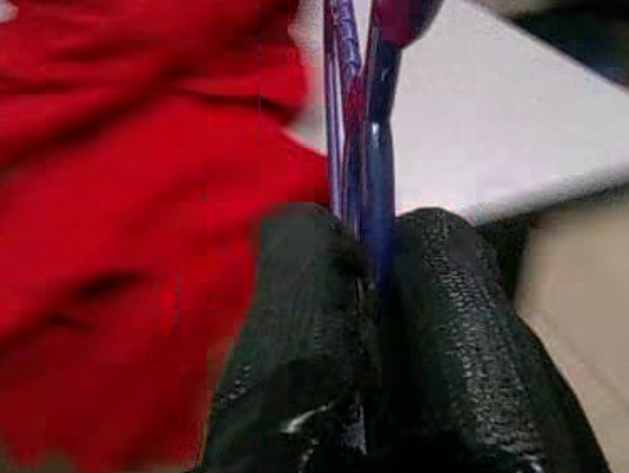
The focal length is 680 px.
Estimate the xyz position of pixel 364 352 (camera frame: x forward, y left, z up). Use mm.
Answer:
(66, -5, -11)

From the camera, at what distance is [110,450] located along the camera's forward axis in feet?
0.797

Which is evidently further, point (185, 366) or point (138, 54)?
point (138, 54)

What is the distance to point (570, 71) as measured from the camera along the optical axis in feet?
1.368

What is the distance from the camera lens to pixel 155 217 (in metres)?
0.271

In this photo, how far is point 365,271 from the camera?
77mm

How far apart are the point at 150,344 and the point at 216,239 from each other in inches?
1.80

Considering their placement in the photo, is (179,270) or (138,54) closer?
(179,270)

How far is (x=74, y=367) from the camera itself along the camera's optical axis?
0.777ft

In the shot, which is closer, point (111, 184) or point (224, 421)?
point (224, 421)

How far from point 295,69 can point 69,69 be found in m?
0.115

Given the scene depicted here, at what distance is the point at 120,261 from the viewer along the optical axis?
0.248 meters

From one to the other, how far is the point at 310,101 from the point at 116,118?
99 mm

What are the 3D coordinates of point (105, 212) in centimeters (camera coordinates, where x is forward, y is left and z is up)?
(27.2, 8.3, 0.9)

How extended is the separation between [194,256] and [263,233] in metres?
0.176

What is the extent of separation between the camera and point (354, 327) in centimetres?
6.8

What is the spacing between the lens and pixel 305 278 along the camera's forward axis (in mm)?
72
